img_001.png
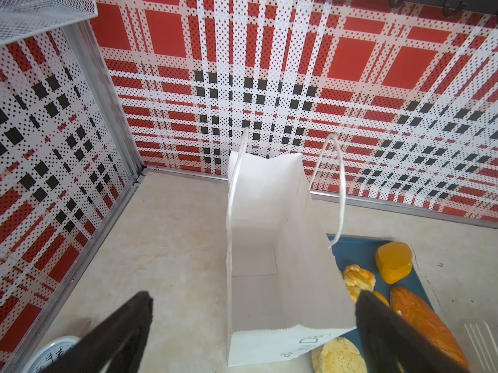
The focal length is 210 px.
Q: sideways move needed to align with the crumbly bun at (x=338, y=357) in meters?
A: right by 0.138 meters
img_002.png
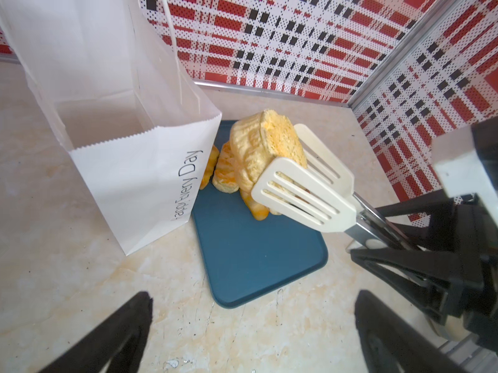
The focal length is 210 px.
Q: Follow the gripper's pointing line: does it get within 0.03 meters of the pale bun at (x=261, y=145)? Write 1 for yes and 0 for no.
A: 0
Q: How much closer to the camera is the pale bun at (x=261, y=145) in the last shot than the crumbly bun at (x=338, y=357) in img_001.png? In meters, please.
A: 0.174 meters
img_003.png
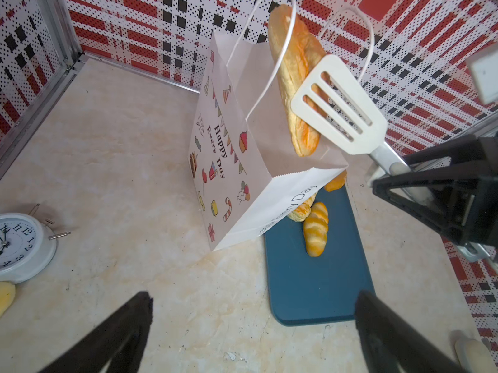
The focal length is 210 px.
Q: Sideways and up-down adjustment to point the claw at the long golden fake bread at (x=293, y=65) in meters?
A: right by 0.038 meters, up by 0.093 meters
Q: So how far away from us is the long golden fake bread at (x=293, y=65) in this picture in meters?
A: 0.190 meters
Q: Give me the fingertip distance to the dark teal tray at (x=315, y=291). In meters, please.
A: 0.411 meters
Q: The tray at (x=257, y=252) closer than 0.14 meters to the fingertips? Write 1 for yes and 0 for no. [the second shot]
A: 0
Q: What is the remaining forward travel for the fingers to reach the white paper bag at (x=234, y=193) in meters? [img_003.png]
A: 0.185 meters
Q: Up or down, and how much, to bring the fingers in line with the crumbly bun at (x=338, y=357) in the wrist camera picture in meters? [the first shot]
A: down by 0.296 meters
